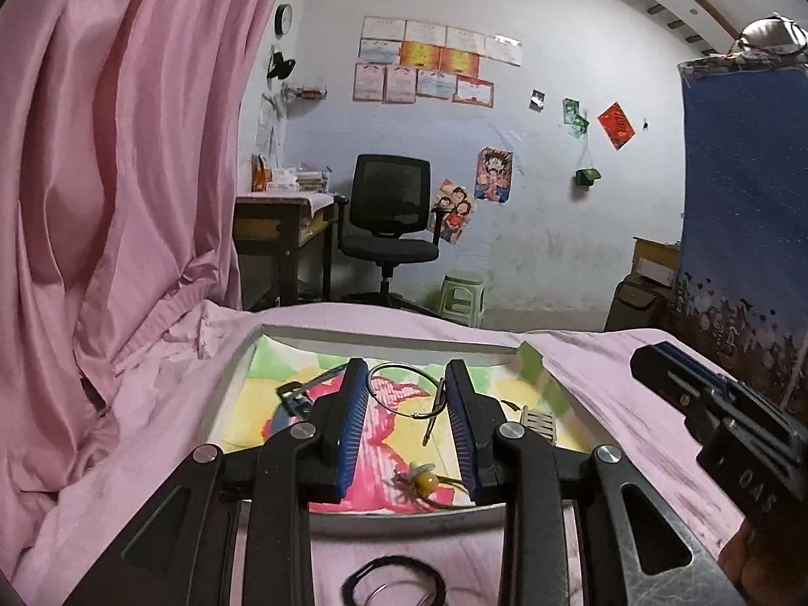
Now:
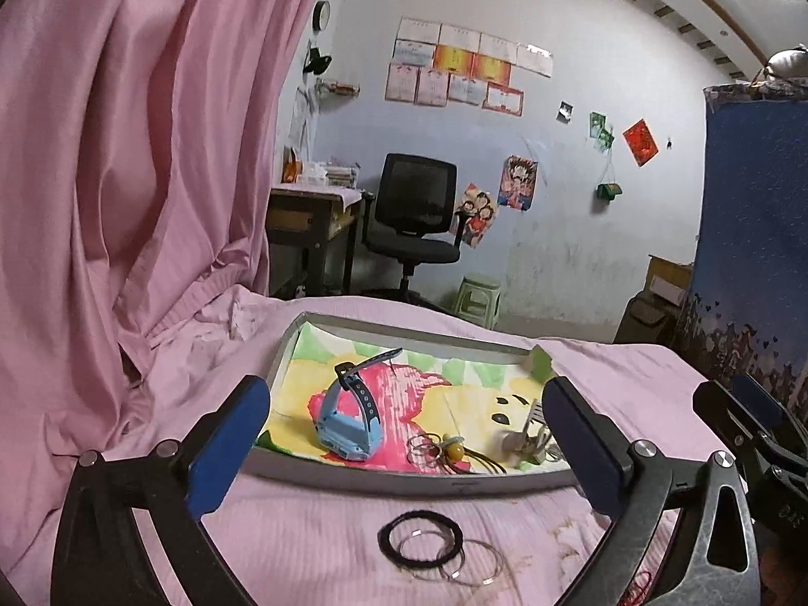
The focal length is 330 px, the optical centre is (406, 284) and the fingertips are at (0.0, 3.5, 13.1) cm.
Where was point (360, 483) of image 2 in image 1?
[320, 527]
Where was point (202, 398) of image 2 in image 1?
[154, 427]
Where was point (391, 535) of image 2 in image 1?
[357, 588]
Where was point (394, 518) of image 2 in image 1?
[360, 568]
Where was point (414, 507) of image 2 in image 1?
[386, 552]
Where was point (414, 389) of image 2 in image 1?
[385, 404]
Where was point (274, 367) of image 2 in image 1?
[221, 389]
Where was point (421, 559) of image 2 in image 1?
out of view
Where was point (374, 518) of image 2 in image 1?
[337, 568]
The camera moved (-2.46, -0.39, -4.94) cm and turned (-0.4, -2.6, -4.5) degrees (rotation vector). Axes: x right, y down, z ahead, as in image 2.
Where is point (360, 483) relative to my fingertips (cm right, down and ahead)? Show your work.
Match in image 1: (320, 527)
Lens distortion: too large to triangulate
Depth by eye ~ 20.6 cm
Right of the camera ~ -3.3 cm
Down from the camera ~ 14.4 cm
From the fingertips = (right, down, depth) - fingertips = (-3.3, 14.4, 20.6) - (0.0, 3.5, 13.1) = (-3.3, 10.9, 7.5) cm
Would closing now pinch that exact spot? no
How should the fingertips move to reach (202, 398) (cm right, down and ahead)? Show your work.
Match in image 1: (154, 427)
Lens distortion: too large to triangulate
Depth by eye ~ 26.6 cm
Right of the camera ~ -20.2 cm
Down from the camera ~ 11.3 cm
From the fingertips = (right, down, depth) - fingertips = (-20.2, 11.3, 26.6) - (0.0, 3.5, 13.1) = (-20.2, 7.8, 13.5) cm
Would closing now pinch that exact spot? no
